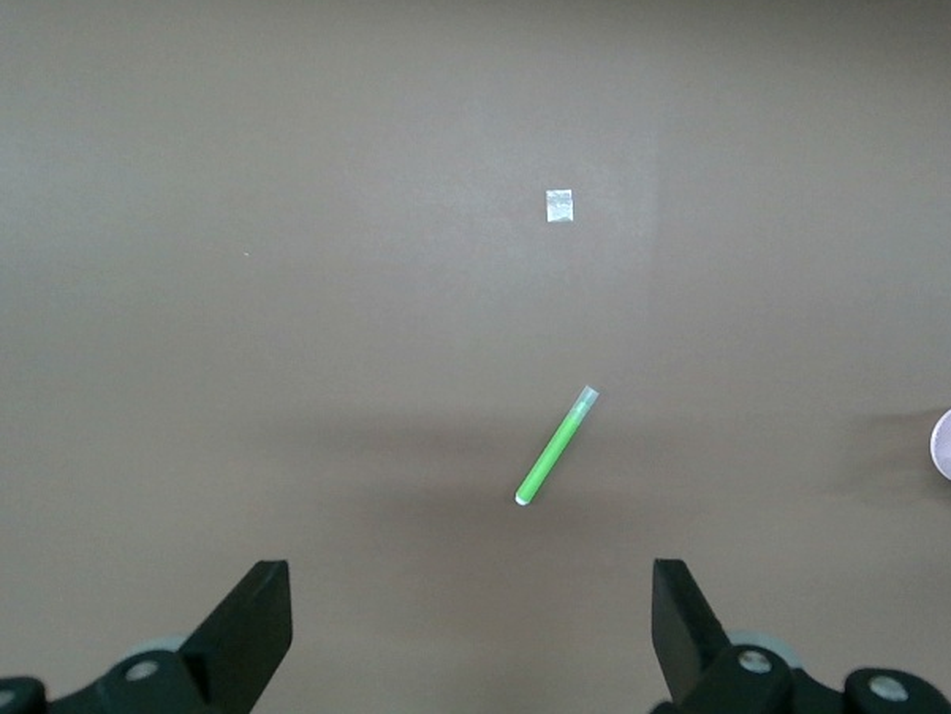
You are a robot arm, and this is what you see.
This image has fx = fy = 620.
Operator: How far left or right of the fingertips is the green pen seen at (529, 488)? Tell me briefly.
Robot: About 2.7 centimetres to the right.
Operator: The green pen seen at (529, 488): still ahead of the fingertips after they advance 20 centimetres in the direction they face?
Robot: yep
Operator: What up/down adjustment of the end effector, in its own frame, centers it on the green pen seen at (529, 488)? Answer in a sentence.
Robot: Shift 11.6 centimetres down.
